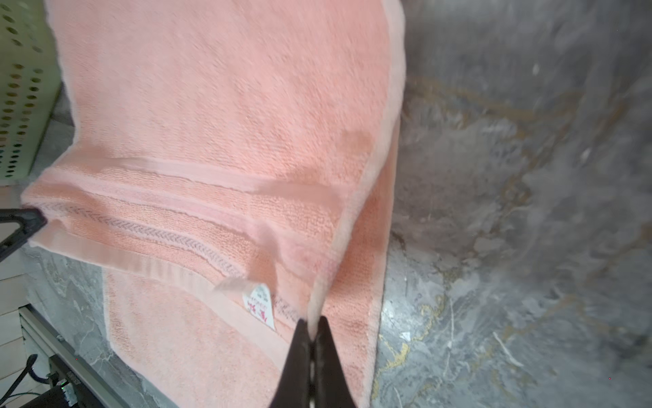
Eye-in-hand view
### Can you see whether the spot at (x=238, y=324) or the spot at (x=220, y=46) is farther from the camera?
spot at (x=238, y=324)

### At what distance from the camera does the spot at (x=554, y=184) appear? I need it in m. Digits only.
0.095

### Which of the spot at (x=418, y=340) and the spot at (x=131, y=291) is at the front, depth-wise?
spot at (x=418, y=340)

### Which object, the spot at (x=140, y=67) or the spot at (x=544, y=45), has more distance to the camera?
spot at (x=140, y=67)

